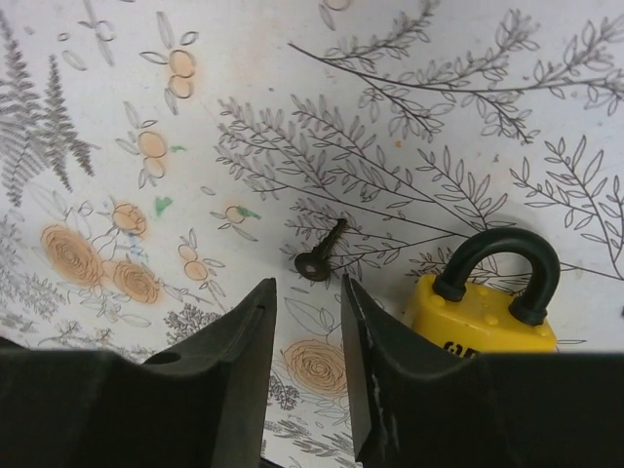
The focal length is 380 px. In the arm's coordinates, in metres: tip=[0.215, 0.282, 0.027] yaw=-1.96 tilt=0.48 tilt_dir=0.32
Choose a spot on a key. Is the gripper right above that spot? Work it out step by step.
Key: at (310, 263)
Where the gripper would land: (317, 273)
Offset right in the image: about -0.003 m
Offset up in the image: about 0.004 m
Image right, in the arm's axes = (cos(yaw), sin(yaw)) = (cos(-1.96), sin(-1.96)) = (-0.379, -0.925)
Image up, in the arm's axes = (-sin(yaw), cos(yaw)) = (0.925, -0.379)
Move = offset right * image right + offset up * image up = -0.003 * (-0.379, -0.925) + 0.004 * (0.925, -0.379) = (0.005, 0.001) m
Target = tip + move = (0.215, 0.282) + (0.005, 0.001) = (0.220, 0.283) m
Length of the move = sqrt(0.005^2 + 0.001^2) = 0.005 m
Lined up (within 0.02 m)? 0.005 < 0.02, so yes
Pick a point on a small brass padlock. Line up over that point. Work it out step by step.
Small brass padlock: at (469, 319)
Where the gripper would land: (317, 273)
Offset right in the image: about 0.057 m
Offset up in the image: about 0.009 m, after correcting for the viewing angle (in raw pixels, the point is below the landing spot)
Image right, in the arm's axes = (cos(yaw), sin(yaw)) = (cos(-1.96), sin(-1.96)) = (-0.379, -0.925)
Image up, in the arm's axes = (-sin(yaw), cos(yaw)) = (0.925, -0.379)
Move = offset right * image right + offset up * image up = 0.057 * (-0.379, -0.925) + 0.009 * (0.925, -0.379) = (-0.013, -0.056) m
Target = tip + move = (0.215, 0.282) + (-0.013, -0.056) = (0.202, 0.226) m
Length of the move = sqrt((-0.013)^2 + (-0.056)^2) = 0.057 m
Lined up before moving (within 0.02 m)? 0.057 >= 0.02, so no
